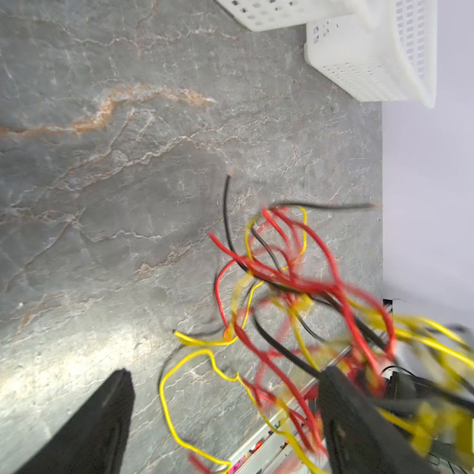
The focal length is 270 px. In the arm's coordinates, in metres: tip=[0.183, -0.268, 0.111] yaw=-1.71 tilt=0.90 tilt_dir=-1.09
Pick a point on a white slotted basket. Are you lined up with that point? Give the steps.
White slotted basket: at (380, 61)
Where the gripper would land, going straight down: (100, 323)
Offset right in the image ≈ 0.256 m
Offset up in the image ≈ 0.224 m
Image right, in the arm's axes = (cos(yaw), sin(yaw)) = (cos(-1.71), sin(-1.71)) = (-0.139, -0.990)
Image up, in the arm's axes = (-sin(yaw), cos(yaw)) = (0.990, -0.139)
Move = offset right · image right + offset up · image up = 0.256 · (-0.139, -0.990) + 0.224 · (0.990, -0.139) = (0.186, -0.285) m
New position = tip + move = (0.183, -0.268) + (0.186, -0.285) = (0.369, -0.553) m
Distance to move = √(0.186² + (-0.285)²) = 0.340 m
Lined up (within 0.02 m)? 0.340 ≥ 0.02, so no
